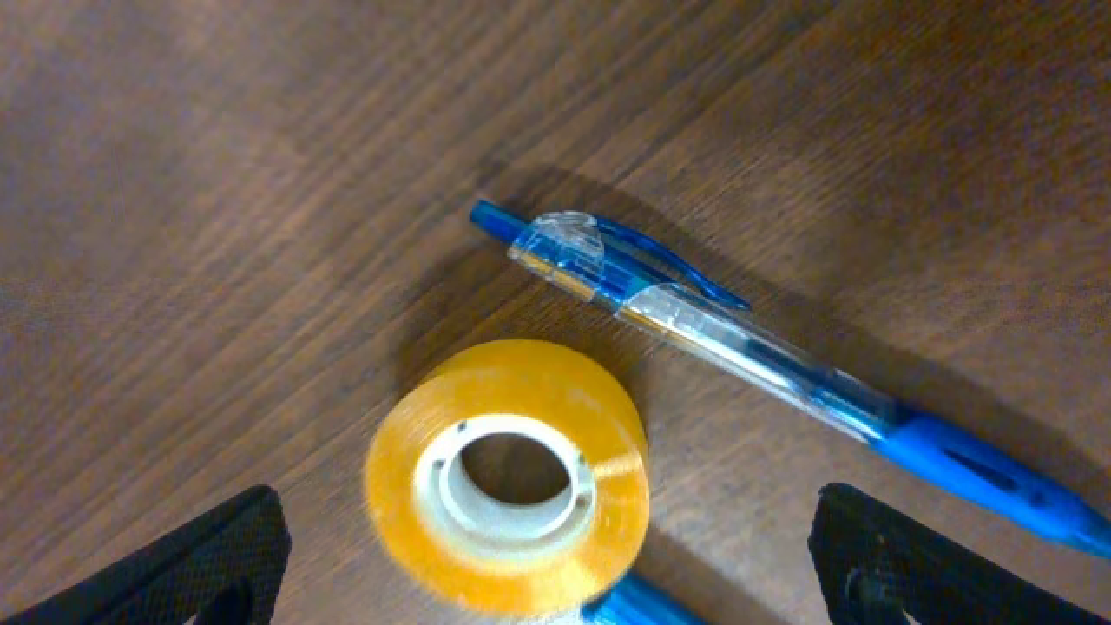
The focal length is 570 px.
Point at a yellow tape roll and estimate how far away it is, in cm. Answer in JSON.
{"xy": [518, 561], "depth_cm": 11.3}
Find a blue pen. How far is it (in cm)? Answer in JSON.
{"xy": [580, 250], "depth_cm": 10.7}
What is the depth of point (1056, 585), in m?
0.12
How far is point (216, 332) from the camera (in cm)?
13.1
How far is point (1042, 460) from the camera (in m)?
0.12
